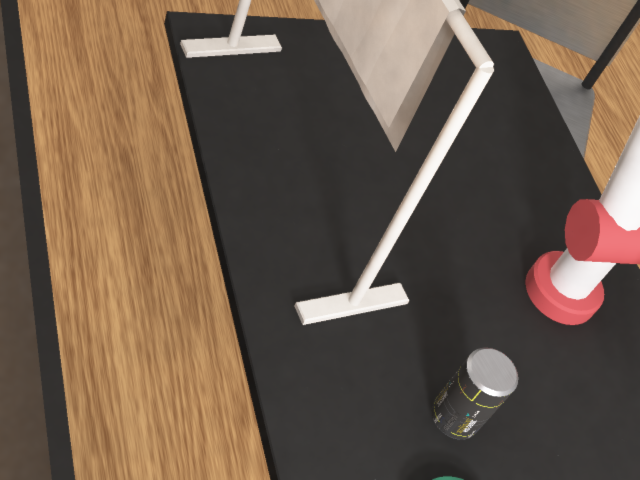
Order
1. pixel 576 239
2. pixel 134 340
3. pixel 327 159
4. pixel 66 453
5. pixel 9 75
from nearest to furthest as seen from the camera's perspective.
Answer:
pixel 66 453 < pixel 9 75 < pixel 576 239 < pixel 327 159 < pixel 134 340

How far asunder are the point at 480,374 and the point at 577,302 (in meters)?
0.30

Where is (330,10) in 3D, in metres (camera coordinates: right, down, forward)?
(0.013, -0.285, 1.253)

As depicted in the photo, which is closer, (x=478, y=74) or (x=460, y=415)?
(x=478, y=74)

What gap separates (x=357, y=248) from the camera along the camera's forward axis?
4.629ft

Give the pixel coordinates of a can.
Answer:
(474, 393)

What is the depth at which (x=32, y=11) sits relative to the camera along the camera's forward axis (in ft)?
9.25

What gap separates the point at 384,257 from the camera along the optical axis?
49.25 inches

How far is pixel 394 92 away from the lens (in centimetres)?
115.0

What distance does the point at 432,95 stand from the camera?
5.437ft

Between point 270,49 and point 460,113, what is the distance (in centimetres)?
61.2

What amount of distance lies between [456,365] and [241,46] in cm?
60.8

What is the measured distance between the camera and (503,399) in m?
1.19

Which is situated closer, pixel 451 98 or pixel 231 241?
pixel 231 241

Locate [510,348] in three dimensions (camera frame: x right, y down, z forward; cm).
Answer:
(26.1, 14.9, 138.2)

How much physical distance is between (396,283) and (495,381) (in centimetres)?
24.4

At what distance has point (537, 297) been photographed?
4.687 ft

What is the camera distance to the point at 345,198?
4.796 feet
